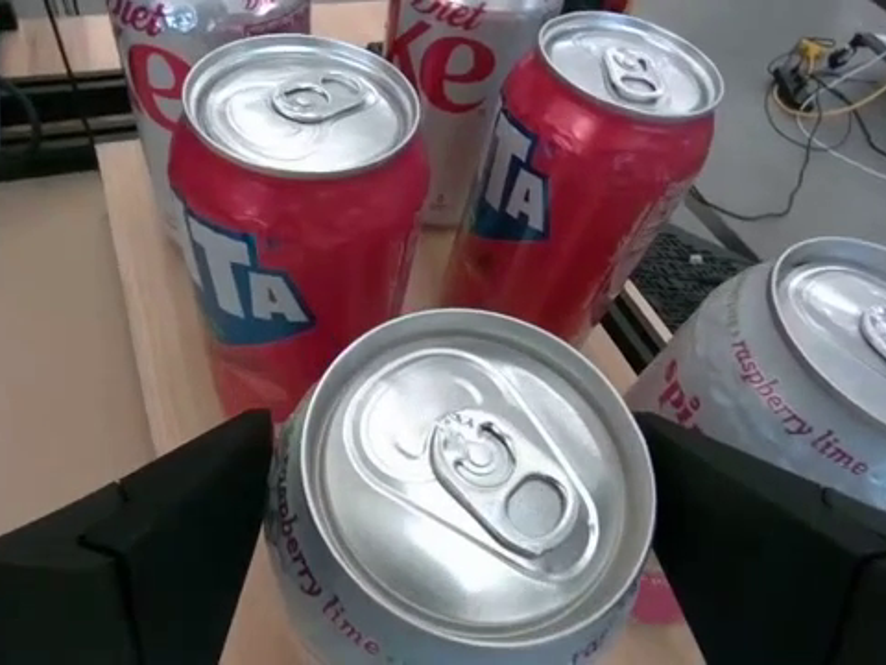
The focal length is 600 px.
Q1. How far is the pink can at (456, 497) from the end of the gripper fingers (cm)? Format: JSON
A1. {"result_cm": 2.5}

